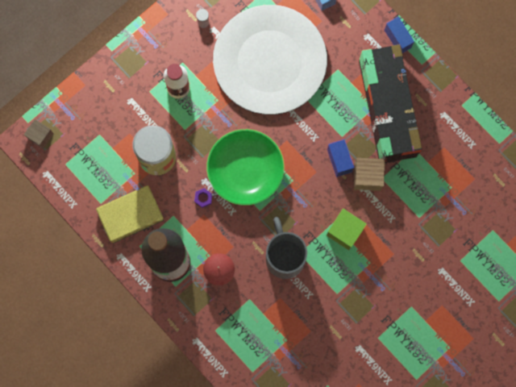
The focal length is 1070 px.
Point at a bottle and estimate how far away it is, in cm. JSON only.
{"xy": [176, 81], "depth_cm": 203.3}
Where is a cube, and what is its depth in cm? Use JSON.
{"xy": [346, 229], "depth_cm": 202.0}
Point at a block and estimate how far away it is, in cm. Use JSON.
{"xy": [340, 158], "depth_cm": 205.1}
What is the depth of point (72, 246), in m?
2.943
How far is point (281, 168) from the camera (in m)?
2.060
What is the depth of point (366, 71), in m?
2.059
